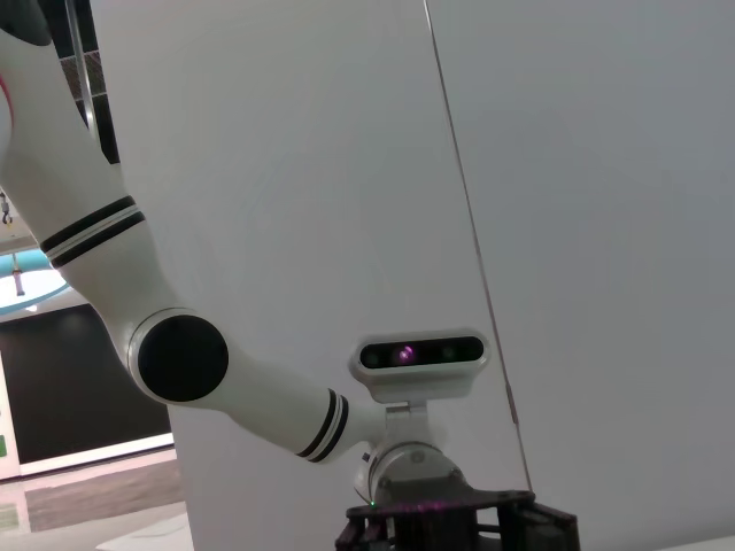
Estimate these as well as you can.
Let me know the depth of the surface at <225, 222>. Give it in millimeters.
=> 785 mm
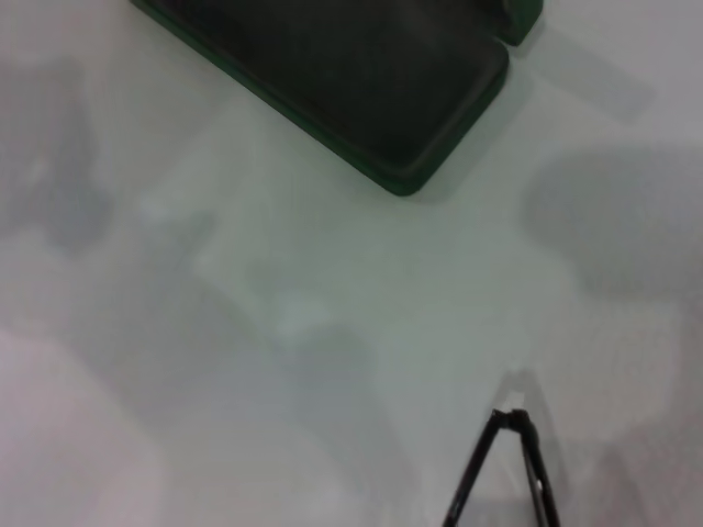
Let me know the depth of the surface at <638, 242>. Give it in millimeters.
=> 226 mm
